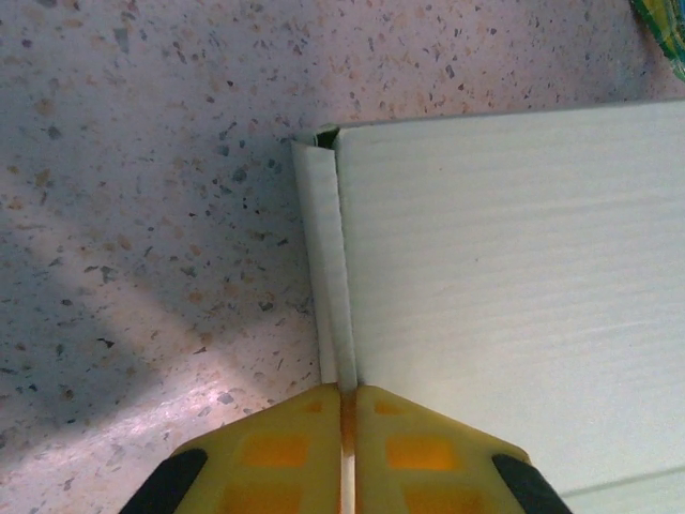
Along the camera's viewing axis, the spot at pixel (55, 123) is 77 mm out.
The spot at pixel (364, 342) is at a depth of 88 mm.
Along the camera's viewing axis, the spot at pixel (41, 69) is 74 mm out.
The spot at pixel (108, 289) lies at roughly 88 mm from the camera.
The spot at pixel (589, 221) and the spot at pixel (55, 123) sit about 109 mm from each other.
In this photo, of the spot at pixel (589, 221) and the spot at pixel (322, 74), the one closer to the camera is the spot at pixel (589, 221).
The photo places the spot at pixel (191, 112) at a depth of 91 mm.
